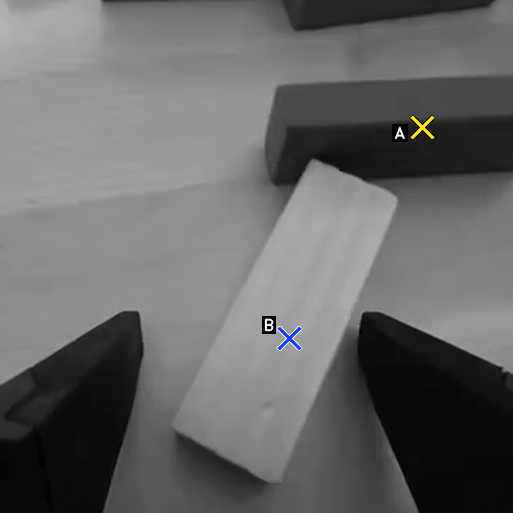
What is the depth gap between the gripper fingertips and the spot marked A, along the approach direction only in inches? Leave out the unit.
1
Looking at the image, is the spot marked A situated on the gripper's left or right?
right
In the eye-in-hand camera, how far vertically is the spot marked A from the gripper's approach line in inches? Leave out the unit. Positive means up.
+2
